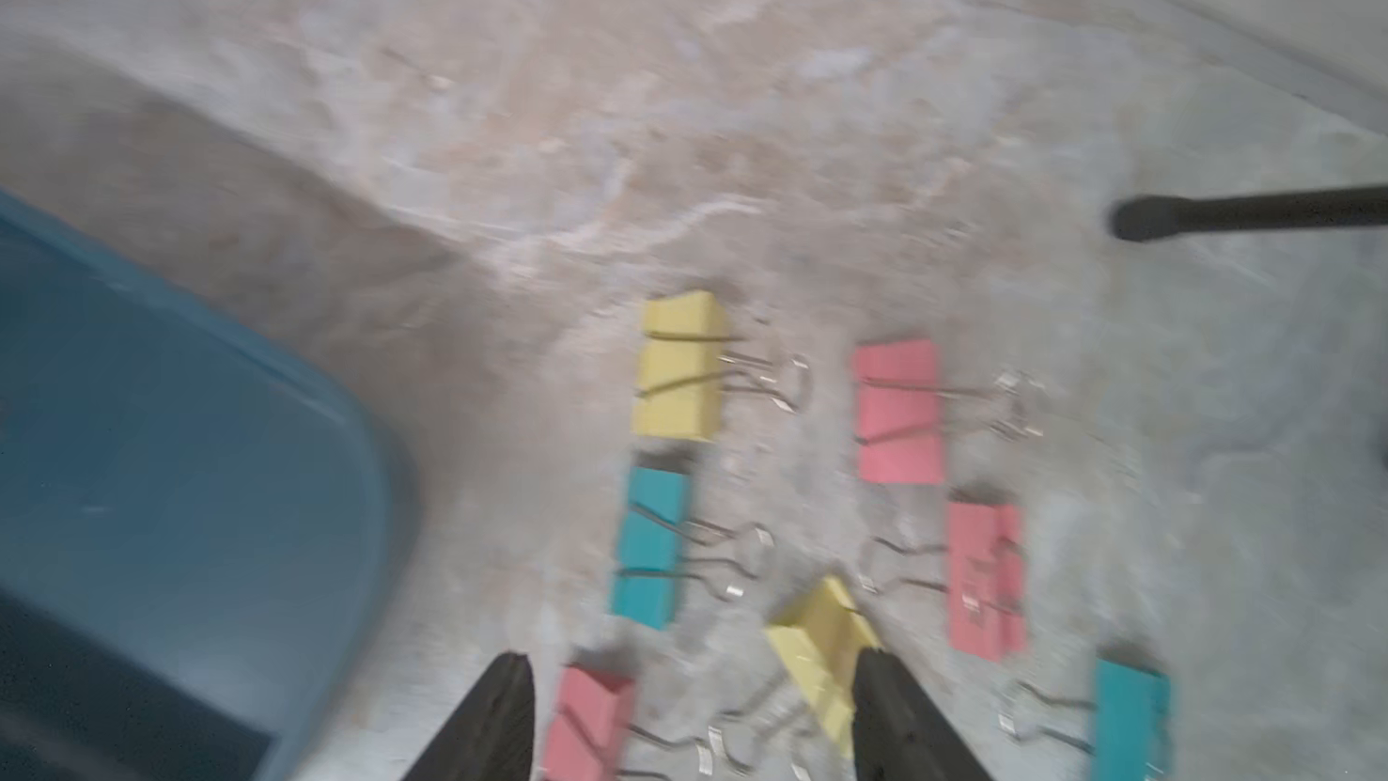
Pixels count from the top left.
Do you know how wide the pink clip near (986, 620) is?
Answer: 1.2 inches.
